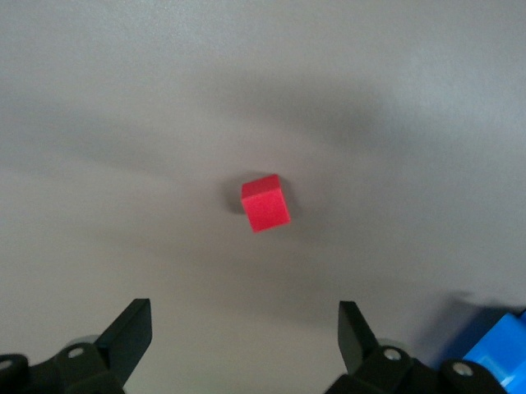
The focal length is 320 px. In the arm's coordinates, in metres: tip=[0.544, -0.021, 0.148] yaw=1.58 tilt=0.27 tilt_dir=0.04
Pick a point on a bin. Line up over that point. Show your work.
Bin: pixel (500, 350)
Going straight down, the gripper lands at: (251, 226)
Error right in the image ≈ 0.253 m
Error up in the image ≈ -0.149 m
Image right, in the arm's axes = (cos(yaw), sin(yaw)) = (cos(1.58), sin(1.58)) = (-0.009, 1.000)
Image up, in the arm's axes = (-sin(yaw), cos(yaw)) = (-1.000, -0.009)
Move = error right × image right + error up × image up = 0.253 × (-0.009, 1.000) + (-0.149) × (-1.000, -0.009) = (0.147, 0.254) m
Goal = tip + move = (0.544, -0.021) + (0.147, 0.254) = (0.691, 0.233) m
Distance to move = √(0.147² + 0.254²) = 0.293 m
Lined up to begin with (within 0.02 m)? 0.293 ≥ 0.02, so no
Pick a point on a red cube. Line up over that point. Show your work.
Red cube: pixel (265, 203)
Going straight down, the gripper lands at: (251, 226)
Error right in the image ≈ 0.012 m
Error up in the image ≈ 0.021 m
Image right, in the arm's axes = (cos(yaw), sin(yaw)) = (cos(1.58), sin(1.58)) = (-0.009, 1.000)
Image up, in the arm's axes = (-sin(yaw), cos(yaw)) = (-1.000, -0.009)
Move = error right × image right + error up × image up = 0.012 × (-0.009, 1.000) + 0.021 × (-1.000, -0.009) = (-0.021, 0.012) m
Goal = tip + move = (0.544, -0.021) + (-0.021, 0.012) = (0.523, -0.009) m
Distance to move = √((-0.021)² + 0.012²) = 0.024 m
Lined up to begin with (within 0.02 m)? 0.024 ≥ 0.02, so no
